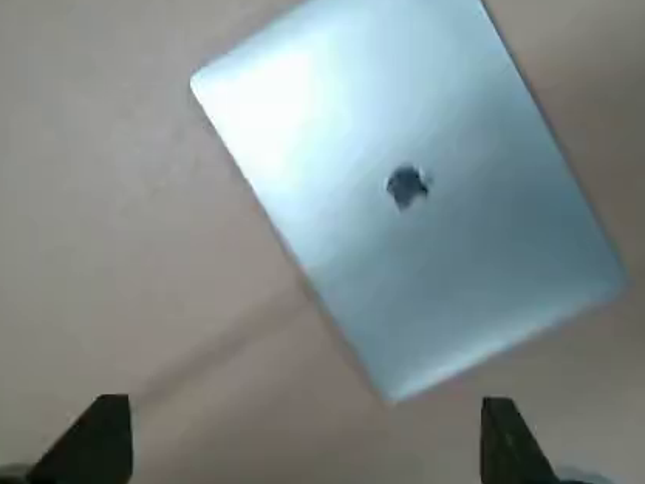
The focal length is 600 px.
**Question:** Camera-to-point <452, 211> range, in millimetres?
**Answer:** It's 467 millimetres away.

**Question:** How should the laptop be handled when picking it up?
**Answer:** Grip it gently but securely by its edges and keep it level so it doesn't get scratched or dropped.

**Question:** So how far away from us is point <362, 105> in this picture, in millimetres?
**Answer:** Roughly 452 millimetres.

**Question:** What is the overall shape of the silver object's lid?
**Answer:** Rectangle with rounded corners

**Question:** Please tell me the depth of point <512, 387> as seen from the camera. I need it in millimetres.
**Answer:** About 501 millimetres.

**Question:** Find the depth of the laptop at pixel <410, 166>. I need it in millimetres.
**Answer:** Looks like 460 millimetres.

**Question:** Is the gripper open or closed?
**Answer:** The gripper is open, with its two fingers spread wide apart.

